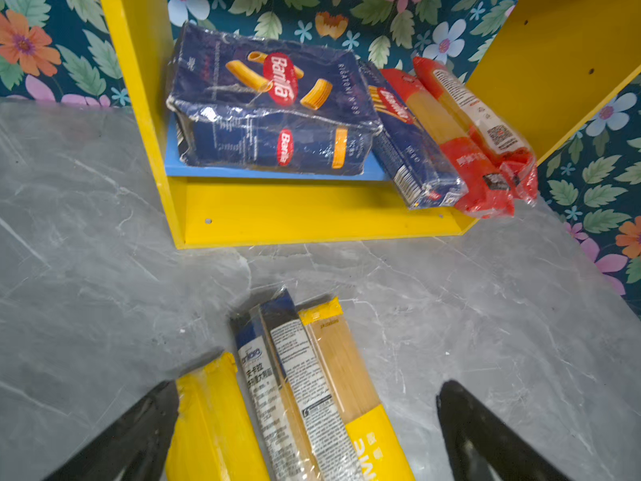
* **measured distance the spot at pixel (161,354) to the spot at pixel (307,374) (centimeters):** 17
* **the spot at pixel (161,354) range from camera (centimeters):** 30
* **the spot at pixel (503,92) depth (centimeters):** 44
